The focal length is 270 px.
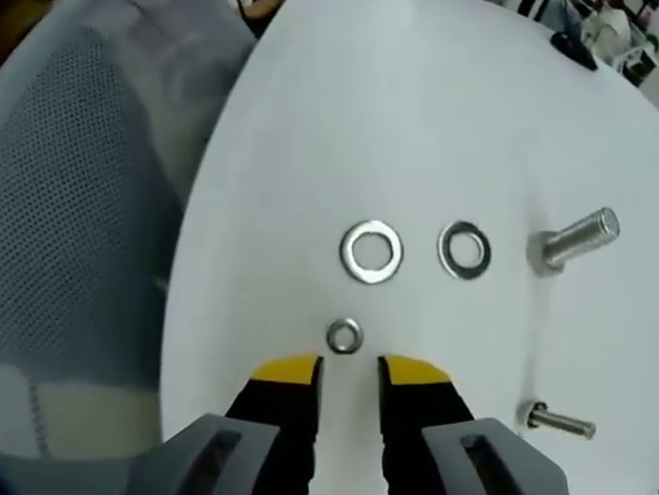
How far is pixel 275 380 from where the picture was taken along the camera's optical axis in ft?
0.28

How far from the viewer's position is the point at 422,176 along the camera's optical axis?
0.539ft

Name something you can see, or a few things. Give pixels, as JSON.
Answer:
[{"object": "large bolt", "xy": [578, 240]}]

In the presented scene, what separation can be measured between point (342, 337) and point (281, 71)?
0.21 meters

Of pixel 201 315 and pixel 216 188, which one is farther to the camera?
pixel 216 188

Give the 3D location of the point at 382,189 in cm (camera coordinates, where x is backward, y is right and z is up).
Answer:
(-16.2, 3.2, 3.5)

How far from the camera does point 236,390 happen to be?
0.436 feet

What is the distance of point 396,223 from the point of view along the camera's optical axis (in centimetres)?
15.6

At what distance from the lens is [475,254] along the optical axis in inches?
5.84

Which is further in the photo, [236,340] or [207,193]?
[207,193]

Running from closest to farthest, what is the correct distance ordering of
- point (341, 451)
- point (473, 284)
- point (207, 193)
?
point (341, 451)
point (473, 284)
point (207, 193)

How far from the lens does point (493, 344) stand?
133mm

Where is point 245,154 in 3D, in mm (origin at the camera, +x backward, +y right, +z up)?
(-174, -58, 62)

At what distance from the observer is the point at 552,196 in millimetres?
158

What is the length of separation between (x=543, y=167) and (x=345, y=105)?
167mm

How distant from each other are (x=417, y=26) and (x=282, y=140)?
21.8cm

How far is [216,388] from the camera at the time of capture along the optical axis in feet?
0.44

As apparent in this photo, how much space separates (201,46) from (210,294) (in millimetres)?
226
